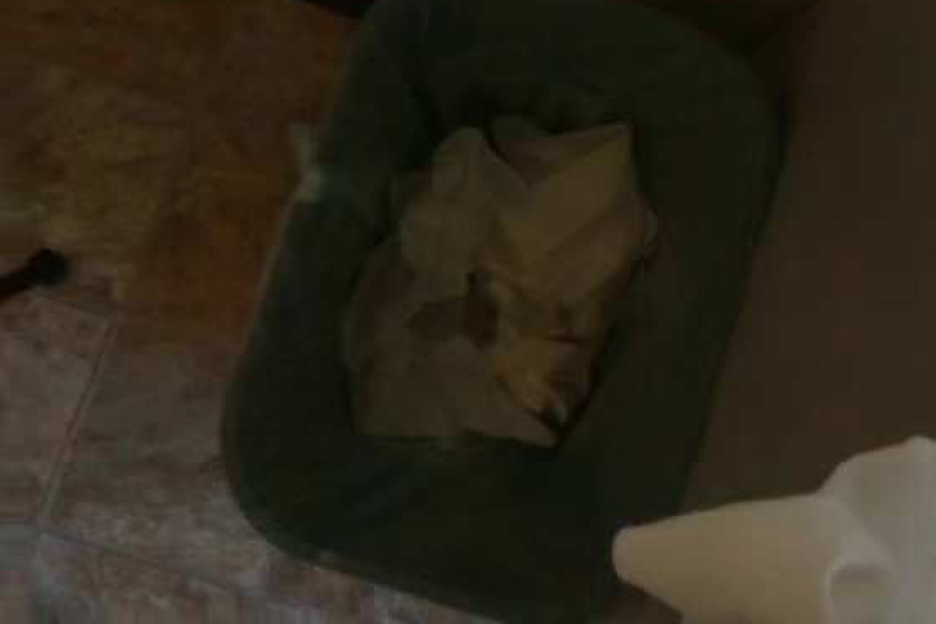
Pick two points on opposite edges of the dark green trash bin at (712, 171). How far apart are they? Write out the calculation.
Physical size ≈ 26.5 cm
Edges: (291, 224), (721, 361)
Size in pixels = √((721 - 291)² + (361 - 224)²) = 451 px
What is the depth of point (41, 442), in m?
0.908
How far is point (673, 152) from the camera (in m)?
0.733
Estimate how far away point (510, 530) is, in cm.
63.6
